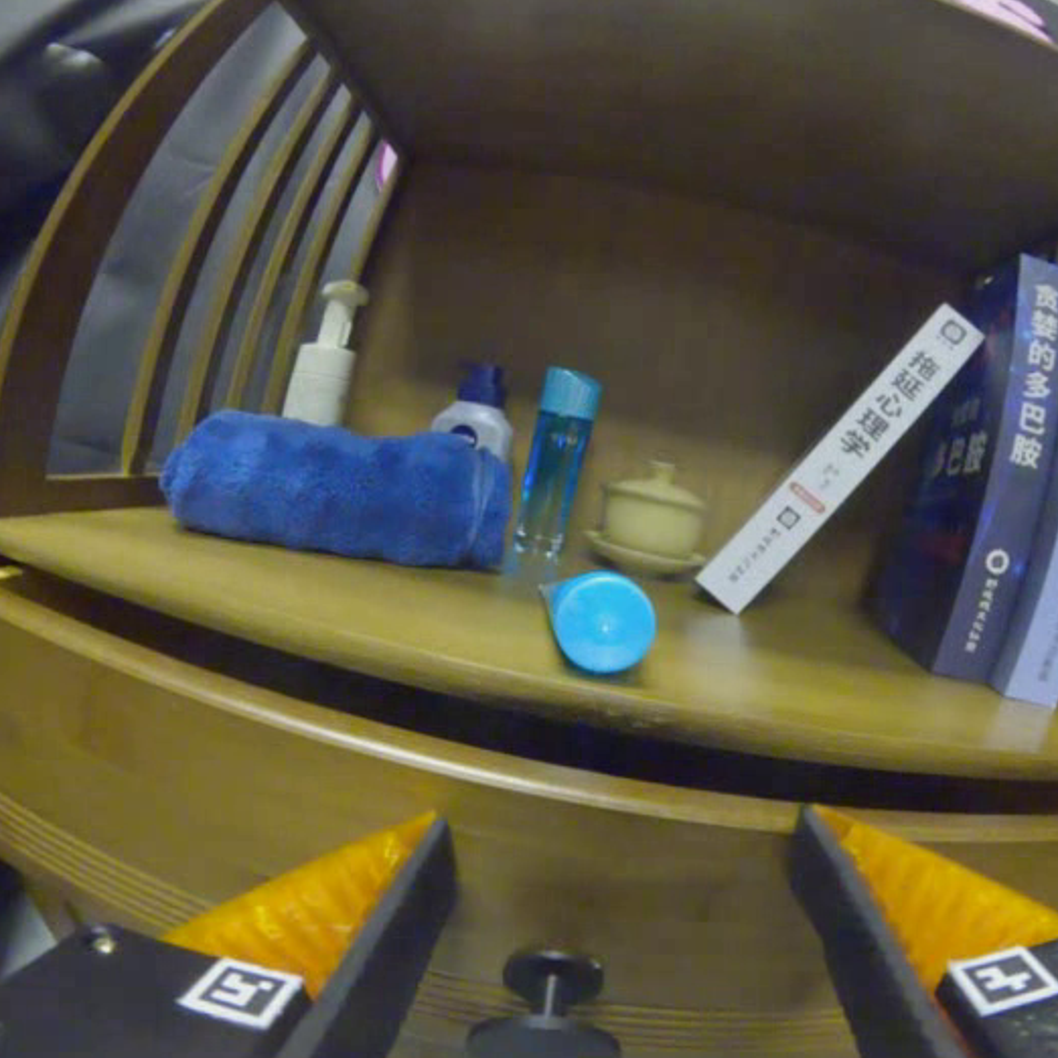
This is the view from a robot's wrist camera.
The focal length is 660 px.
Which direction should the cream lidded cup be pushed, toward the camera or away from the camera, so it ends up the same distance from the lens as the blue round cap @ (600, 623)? toward the camera
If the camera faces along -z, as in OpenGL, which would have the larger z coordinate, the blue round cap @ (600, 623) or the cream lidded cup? the blue round cap
